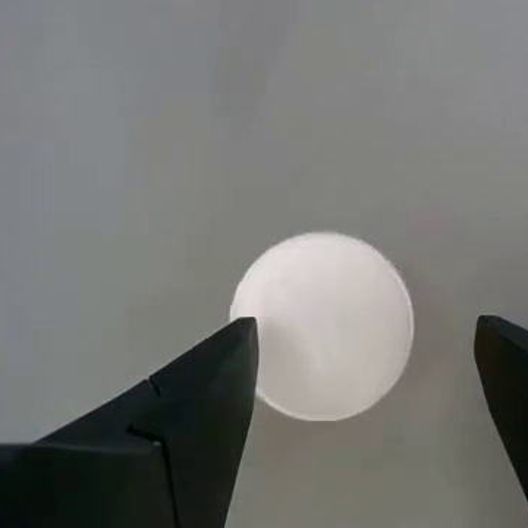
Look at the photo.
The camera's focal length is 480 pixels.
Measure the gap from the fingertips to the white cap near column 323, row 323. About 1.4 cm.
